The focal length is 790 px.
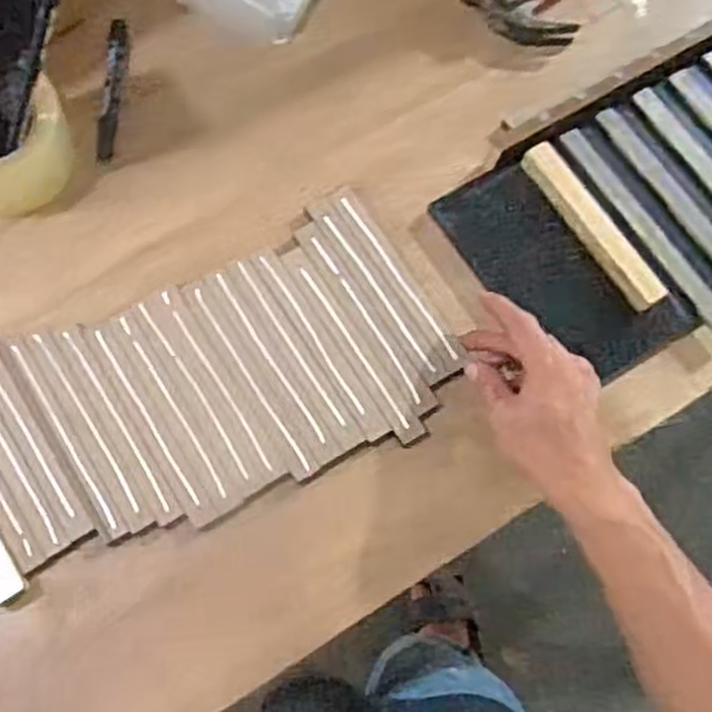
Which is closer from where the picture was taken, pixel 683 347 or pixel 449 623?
pixel 683 347

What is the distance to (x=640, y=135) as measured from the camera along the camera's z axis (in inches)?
27.28

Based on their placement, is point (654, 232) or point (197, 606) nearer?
point (197, 606)

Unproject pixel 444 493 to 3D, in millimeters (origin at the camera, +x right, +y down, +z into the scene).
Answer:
(61, 102, 585)

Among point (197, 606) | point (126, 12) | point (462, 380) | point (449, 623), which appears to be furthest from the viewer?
point (449, 623)

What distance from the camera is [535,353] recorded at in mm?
549

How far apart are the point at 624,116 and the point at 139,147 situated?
40.1 centimetres

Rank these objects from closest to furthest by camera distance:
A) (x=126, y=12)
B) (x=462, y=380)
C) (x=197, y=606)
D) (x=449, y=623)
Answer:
1. (x=197, y=606)
2. (x=462, y=380)
3. (x=126, y=12)
4. (x=449, y=623)

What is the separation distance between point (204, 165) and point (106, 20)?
0.503ft

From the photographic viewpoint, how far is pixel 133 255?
2.064 feet

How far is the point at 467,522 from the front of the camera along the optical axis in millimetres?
581

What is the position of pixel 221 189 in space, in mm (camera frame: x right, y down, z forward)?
(-115, -137, 656)

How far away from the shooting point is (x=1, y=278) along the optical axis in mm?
610

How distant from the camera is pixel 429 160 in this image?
0.672m

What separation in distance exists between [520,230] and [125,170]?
328 mm

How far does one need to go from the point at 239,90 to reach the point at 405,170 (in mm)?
160

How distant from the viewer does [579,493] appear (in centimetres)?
50.2

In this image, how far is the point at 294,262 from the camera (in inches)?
24.88

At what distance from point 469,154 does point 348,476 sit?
28.6cm

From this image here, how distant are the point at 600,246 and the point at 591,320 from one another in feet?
0.184

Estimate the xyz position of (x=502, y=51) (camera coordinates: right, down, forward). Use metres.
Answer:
(0.120, -0.258, 0.717)

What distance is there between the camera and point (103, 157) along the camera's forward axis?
654 millimetres
